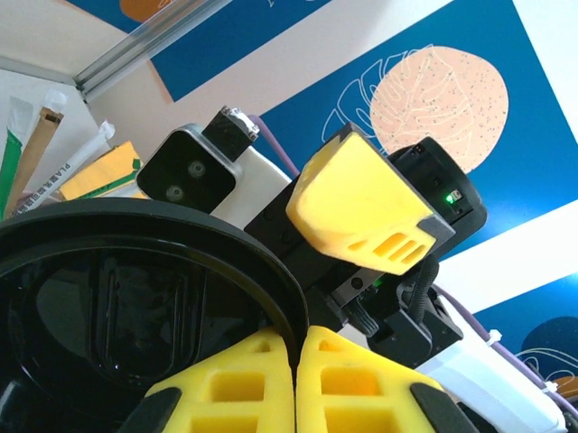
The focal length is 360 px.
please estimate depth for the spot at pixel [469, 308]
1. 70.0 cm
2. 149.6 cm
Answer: 1
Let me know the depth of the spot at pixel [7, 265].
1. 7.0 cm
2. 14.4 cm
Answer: 1
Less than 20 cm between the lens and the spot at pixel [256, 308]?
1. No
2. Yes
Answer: 2
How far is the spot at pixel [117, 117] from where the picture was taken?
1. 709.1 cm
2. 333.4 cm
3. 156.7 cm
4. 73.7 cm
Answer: 4
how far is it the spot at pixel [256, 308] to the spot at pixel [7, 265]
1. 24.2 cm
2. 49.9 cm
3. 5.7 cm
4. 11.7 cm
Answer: 3
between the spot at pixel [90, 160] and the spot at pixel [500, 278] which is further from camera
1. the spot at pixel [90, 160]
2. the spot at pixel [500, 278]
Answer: 2
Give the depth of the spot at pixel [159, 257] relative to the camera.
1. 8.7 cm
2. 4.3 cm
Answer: 1
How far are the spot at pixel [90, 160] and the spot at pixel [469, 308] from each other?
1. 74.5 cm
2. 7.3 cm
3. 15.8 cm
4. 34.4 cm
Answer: 1
